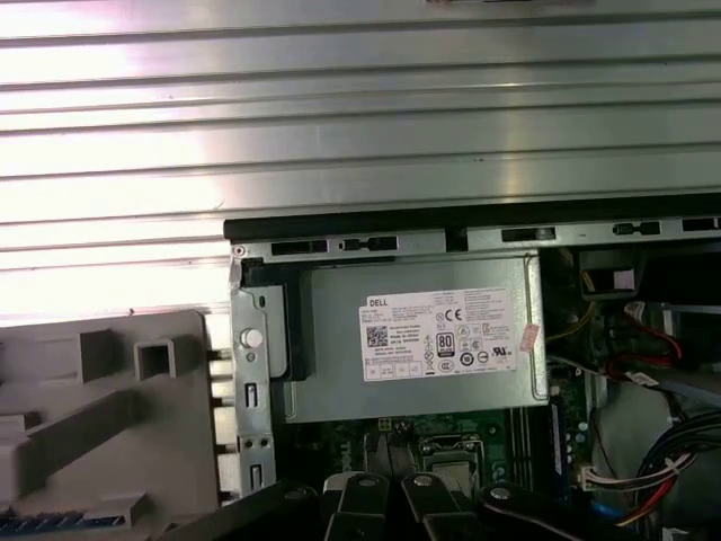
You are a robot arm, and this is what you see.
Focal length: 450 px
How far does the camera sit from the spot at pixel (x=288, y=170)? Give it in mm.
Around 382 millimeters.
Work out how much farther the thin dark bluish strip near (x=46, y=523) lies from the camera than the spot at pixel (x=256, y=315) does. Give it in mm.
Around 139 millimeters.
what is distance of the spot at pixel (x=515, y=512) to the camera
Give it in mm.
Around 105 millimeters.
